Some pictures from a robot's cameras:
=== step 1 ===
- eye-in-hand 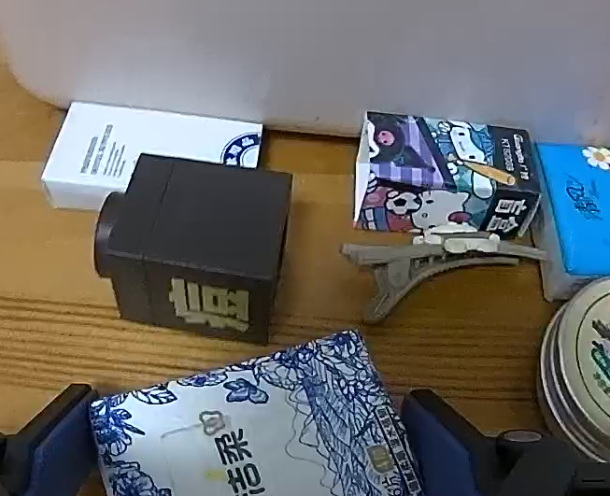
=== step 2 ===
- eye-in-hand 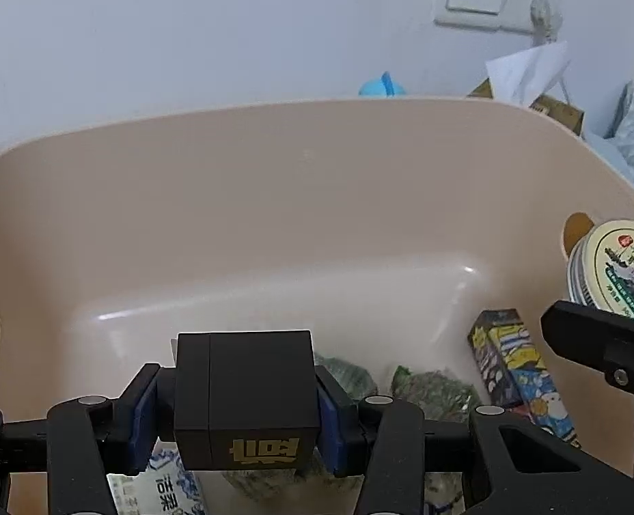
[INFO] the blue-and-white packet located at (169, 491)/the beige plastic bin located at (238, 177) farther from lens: the beige plastic bin
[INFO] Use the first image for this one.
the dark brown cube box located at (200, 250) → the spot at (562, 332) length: 9.0 centimeters
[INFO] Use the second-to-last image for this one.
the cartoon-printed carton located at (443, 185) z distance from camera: 18.4 centimeters
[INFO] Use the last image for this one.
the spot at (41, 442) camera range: 8.3 centimeters
